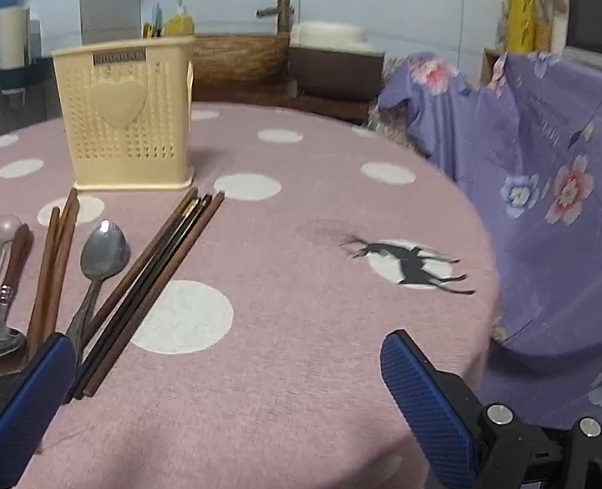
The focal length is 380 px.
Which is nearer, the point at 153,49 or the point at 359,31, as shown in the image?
the point at 153,49

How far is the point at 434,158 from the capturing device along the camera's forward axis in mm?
823

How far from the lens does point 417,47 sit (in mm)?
1186

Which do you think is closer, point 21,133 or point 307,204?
point 307,204

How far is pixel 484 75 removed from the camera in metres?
1.189

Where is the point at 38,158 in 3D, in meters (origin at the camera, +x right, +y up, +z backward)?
(-0.369, 0.122, -0.436)

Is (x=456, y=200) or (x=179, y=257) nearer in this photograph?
(x=179, y=257)

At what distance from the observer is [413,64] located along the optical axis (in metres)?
0.853

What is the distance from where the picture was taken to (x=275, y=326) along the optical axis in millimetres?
226

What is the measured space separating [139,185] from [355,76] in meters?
0.629

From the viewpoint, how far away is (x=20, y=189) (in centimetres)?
34.9

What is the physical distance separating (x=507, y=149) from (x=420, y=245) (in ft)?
2.479

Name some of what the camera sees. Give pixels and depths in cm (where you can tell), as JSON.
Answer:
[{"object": "sink counter", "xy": [331, 107], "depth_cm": 86.5}, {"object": "round pink dotted table", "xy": [288, 321], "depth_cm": 23.2}, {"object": "cream utensil holder", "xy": [131, 124], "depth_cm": 33.4}, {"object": "purple floral cloth", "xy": [597, 223]}]

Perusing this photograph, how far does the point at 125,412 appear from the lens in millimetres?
158

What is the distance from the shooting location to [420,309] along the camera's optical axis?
0.830ft

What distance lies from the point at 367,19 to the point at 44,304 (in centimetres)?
131.4

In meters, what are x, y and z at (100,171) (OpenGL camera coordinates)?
(-0.209, 0.078, -0.356)

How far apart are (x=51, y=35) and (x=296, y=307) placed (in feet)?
3.710
